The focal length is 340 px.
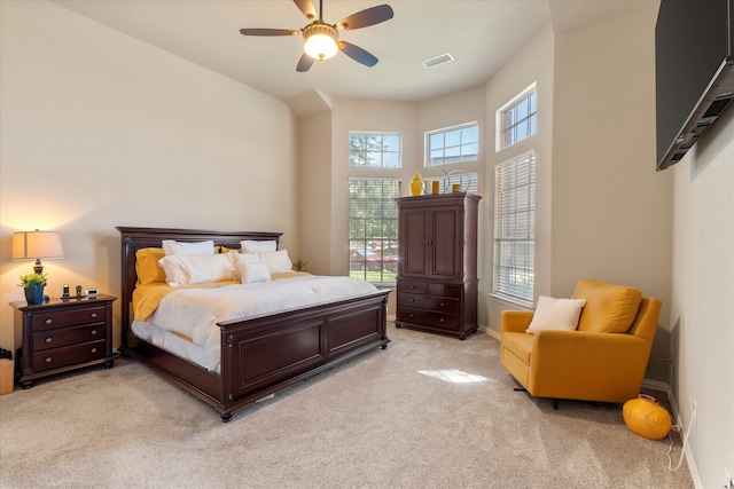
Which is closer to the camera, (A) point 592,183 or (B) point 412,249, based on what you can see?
(A) point 592,183

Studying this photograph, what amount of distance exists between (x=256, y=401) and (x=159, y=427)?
65cm

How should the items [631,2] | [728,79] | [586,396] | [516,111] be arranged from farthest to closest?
1. [516,111]
2. [631,2]
3. [586,396]
4. [728,79]

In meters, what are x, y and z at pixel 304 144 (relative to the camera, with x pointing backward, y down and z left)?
(-5.99, -1.75, 1.10)

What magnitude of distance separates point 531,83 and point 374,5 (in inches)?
79.4

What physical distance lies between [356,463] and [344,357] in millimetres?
1541

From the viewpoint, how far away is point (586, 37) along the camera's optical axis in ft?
11.0

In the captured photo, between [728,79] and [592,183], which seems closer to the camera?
[728,79]

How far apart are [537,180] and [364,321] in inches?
100

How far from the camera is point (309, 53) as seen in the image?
113 inches

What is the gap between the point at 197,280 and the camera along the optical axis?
3674mm

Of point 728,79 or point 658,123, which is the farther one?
point 658,123

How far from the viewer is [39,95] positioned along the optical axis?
132 inches

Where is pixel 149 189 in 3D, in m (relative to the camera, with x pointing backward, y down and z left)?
(-4.15, -0.67, 2.64)

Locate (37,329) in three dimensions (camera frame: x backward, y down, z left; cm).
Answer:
(-300, 75, 290)

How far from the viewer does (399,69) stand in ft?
15.1

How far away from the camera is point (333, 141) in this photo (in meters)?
5.62

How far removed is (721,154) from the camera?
1.60 metres

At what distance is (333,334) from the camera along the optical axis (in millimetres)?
3461

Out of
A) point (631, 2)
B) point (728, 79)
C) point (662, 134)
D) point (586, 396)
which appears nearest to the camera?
point (728, 79)

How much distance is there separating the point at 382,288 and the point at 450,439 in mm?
3438

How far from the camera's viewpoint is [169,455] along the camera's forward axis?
2062mm

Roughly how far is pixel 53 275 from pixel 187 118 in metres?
2.38
